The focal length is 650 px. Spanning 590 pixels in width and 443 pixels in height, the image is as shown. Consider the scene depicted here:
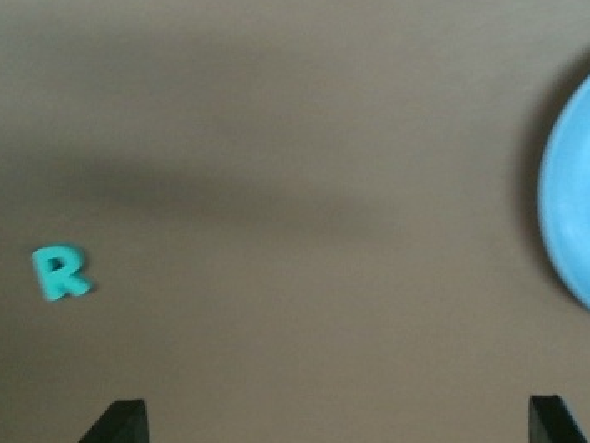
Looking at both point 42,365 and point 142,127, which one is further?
point 42,365

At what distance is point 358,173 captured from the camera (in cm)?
39.8

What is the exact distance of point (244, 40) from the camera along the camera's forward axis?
0.383 m

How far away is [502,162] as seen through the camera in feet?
1.270

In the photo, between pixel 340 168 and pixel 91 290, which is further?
pixel 91 290

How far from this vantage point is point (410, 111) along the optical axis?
384 millimetres

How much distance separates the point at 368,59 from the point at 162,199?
153mm

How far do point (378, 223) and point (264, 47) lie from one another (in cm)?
12.8

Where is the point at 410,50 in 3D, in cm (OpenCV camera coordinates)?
(6.9, -10.2, 37.5)

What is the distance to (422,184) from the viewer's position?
0.396 m

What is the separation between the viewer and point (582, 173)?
373 millimetres

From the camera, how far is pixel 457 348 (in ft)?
1.391

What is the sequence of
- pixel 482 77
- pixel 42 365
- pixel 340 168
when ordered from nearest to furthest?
pixel 482 77 < pixel 340 168 < pixel 42 365

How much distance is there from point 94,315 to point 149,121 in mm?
132

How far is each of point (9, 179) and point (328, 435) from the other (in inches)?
10.33

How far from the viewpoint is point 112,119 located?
404mm

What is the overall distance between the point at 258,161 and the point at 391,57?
103 mm

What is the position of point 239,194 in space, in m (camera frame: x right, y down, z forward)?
(-0.033, -0.017, 0.409)

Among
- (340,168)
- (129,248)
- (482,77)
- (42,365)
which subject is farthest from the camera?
(42,365)

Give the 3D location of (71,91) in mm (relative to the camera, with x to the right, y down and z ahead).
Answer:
(-132, -79, 401)

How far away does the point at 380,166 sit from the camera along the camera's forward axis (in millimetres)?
395

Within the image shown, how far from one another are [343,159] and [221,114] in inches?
3.09

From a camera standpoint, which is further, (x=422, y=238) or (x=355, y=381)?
(x=355, y=381)
